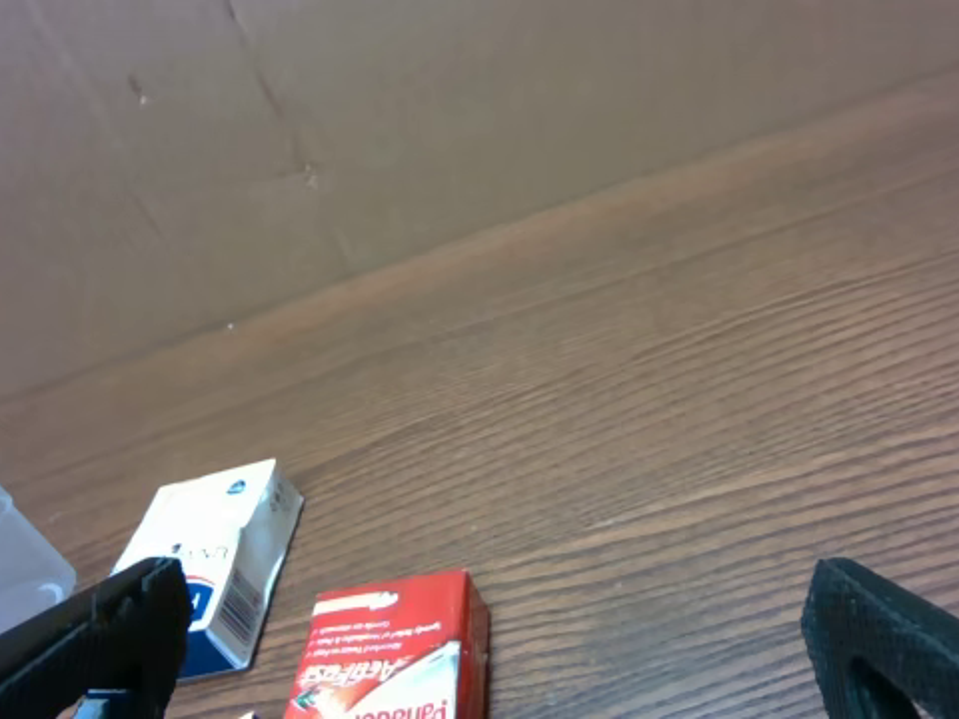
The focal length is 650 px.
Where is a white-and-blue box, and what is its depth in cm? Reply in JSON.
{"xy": [214, 540], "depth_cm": 32.0}
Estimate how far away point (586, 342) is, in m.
0.424
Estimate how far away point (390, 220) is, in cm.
61.0
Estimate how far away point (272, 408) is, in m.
0.480
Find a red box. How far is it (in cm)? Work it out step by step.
Location: (386, 650)
Edges: (306, 644), (488, 644)
Size in pixels = 488 − 306 = 182 px
Actual size ≈ 7.4 cm
Depth = focal length × actual size / size in pixels = 650 × 7.4 / 182 = 26.4 cm
